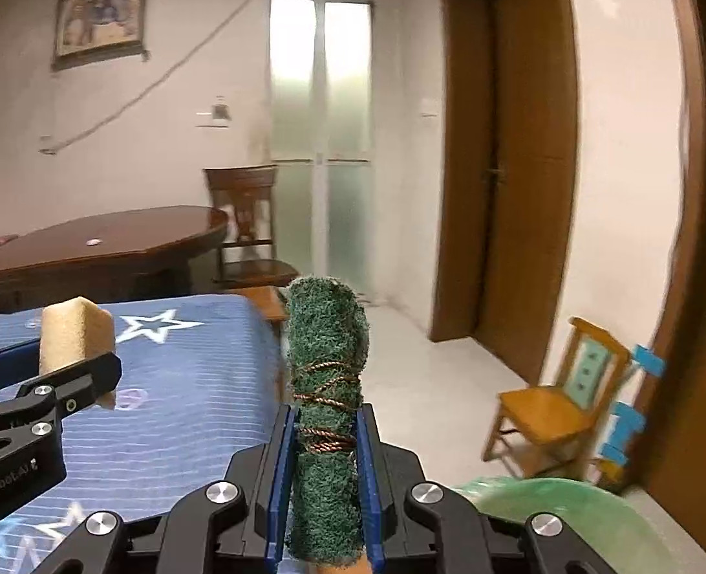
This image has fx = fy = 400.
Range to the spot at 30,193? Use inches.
I'd say 68.9 in.
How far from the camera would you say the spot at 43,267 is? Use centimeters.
Close to 99.8 cm.
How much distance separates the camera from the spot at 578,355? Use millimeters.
Looks like 1206 mm.
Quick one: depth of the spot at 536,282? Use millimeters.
1718 mm from the camera.
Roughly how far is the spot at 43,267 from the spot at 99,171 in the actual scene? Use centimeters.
About 117.6 cm.
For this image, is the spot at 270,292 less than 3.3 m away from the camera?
Yes
